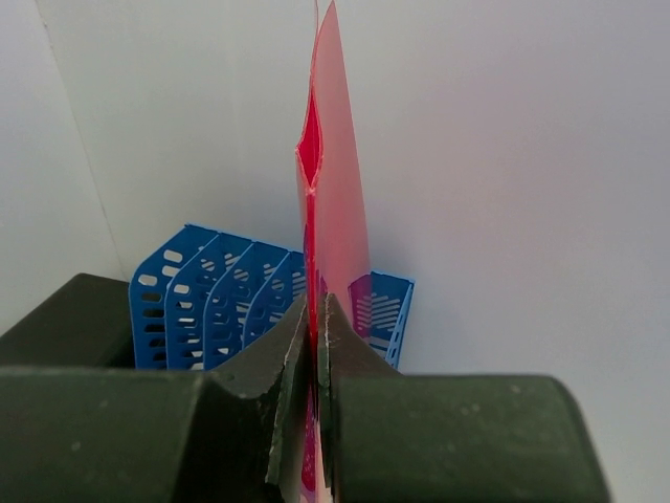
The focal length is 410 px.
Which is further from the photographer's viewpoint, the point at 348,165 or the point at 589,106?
the point at 348,165

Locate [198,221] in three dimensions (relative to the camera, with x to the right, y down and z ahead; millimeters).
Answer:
(-231, -61, 690)

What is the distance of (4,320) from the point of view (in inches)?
29.24

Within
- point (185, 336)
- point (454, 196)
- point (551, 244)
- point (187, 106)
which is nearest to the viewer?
point (551, 244)

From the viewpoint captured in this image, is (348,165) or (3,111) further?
(3,111)

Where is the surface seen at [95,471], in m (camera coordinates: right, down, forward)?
(-0.018, 0.016, 0.030)

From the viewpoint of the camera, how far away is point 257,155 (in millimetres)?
550

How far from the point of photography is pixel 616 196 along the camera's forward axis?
35.0 centimetres

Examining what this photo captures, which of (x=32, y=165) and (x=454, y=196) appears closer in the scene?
(x=454, y=196)

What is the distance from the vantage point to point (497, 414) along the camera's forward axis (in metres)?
0.032

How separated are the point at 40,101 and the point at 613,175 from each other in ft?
2.682

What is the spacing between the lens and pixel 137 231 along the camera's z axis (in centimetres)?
80.6

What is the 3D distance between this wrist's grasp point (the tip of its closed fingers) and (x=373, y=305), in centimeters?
37.0

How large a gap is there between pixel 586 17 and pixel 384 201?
0.803ft

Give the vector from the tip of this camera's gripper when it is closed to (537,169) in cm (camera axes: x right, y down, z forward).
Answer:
(19.2, -9.8, 22.5)

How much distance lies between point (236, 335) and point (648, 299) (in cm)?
44.8

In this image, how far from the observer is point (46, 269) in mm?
774

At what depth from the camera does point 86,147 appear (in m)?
0.750

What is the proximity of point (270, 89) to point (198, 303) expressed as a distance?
28.2cm

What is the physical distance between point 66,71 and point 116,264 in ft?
1.307

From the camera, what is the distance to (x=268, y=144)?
20.94 inches

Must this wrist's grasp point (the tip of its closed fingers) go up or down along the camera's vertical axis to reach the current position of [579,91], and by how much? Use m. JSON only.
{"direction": "up", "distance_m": 0.152}

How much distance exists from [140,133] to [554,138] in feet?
1.949

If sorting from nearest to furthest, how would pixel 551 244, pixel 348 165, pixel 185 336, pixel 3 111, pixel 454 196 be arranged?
pixel 551 244
pixel 454 196
pixel 348 165
pixel 185 336
pixel 3 111

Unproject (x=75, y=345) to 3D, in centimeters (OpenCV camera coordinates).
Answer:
(-34.2, 11.5, 53.5)

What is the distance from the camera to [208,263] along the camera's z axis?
541mm

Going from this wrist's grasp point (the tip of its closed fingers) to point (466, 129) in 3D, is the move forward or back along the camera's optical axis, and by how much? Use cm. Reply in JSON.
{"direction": "forward", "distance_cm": 24.2}
